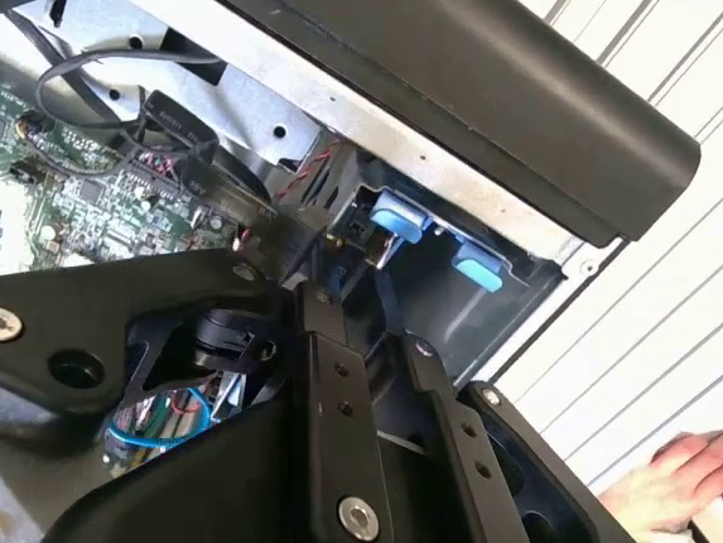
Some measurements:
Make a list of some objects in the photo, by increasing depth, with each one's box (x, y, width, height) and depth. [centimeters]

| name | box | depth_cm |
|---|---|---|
| blue plastic latch | [371, 191, 57, 53] | 15.0 |
| blue plastic latch | [453, 241, 50, 52] | 15.6 |
| black cable | [35, 49, 186, 81] | 18.8 |
| black cable | [5, 11, 115, 110] | 27.5 |
| black cable | [24, 135, 114, 43] | 28.5 |

